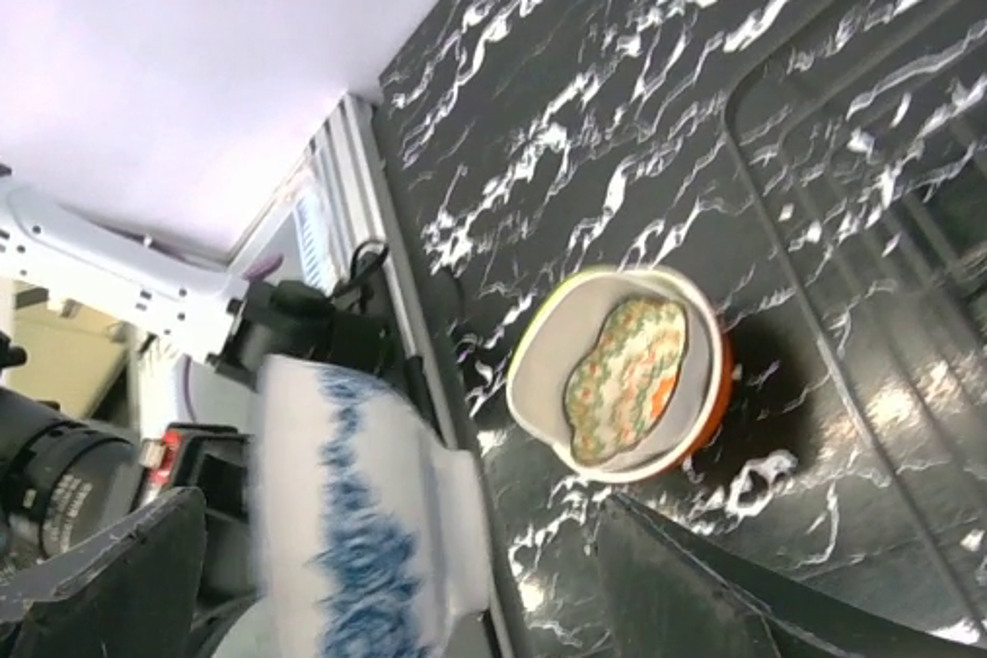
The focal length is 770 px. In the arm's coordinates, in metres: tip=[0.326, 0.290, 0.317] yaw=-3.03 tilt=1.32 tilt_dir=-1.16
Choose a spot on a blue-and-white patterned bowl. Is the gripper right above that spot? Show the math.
Blue-and-white patterned bowl: at (370, 532)
Where the gripper would land: (915, 578)
Error right in the image: about -0.036 m
Error up in the image: about 0.001 m
Image right, in the arm's axes = (cos(yaw), sin(yaw)) = (cos(-3.03), sin(-3.03)) = (-0.994, -0.111)
Image up, in the arm's axes = (-sin(yaw), cos(yaw)) = (0.111, -0.994)
Move = error right * image right + error up * image up = -0.036 * (-0.994, -0.111) + 0.001 * (0.111, -0.994) = (0.036, 0.003) m
Target = tip + move = (0.326, 0.290) + (0.036, 0.003) = (0.362, 0.293) m
Distance to move = sqrt(0.036^2 + 0.003^2) = 0.036 m
Lined up (within 0.02 m)? 0.036 >= 0.02, so no
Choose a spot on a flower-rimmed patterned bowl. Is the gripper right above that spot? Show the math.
Flower-rimmed patterned bowl: at (621, 363)
Where the gripper would land: (915, 578)
Error right in the image: about -0.118 m
Error up in the image: about 0.131 m
Image right, in the arm's axes = (cos(yaw), sin(yaw)) = (cos(-3.03), sin(-3.03)) = (-0.994, -0.111)
Image up, in the arm's axes = (-sin(yaw), cos(yaw)) = (0.111, -0.994)
Move = error right * image right + error up * image up = -0.118 * (-0.994, -0.111) + 0.131 * (0.111, -0.994) = (0.132, -0.117) m
Target = tip + move = (0.326, 0.290) + (0.132, -0.117) = (0.458, 0.173) m
Distance to move = sqrt(0.132^2 + (-0.117)^2) = 0.176 m
Lined up (within 0.02 m)? 0.176 >= 0.02, so no
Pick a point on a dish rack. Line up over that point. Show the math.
Dish rack: at (877, 152)
Where the gripper would land: (915, 578)
Error right in the image: about 0.024 m, after correcting for the viewing angle (in raw pixels, the point is left of the landing spot)
Error up in the image: about 0.210 m
Image right, in the arm's axes = (cos(yaw), sin(yaw)) = (cos(-3.03), sin(-3.03)) = (-0.994, -0.111)
Image up, in the arm's axes = (-sin(yaw), cos(yaw)) = (0.111, -0.994)
Move = error right * image right + error up * image up = 0.024 * (-0.994, -0.111) + 0.210 * (0.111, -0.994) = (-0.001, -0.211) m
Target = tip + move = (0.326, 0.290) + (-0.001, -0.211) = (0.325, 0.079) m
Distance to move = sqrt((-0.001)^2 + (-0.211)^2) = 0.211 m
Lined up already (within 0.02 m)? 0.211 >= 0.02, so no
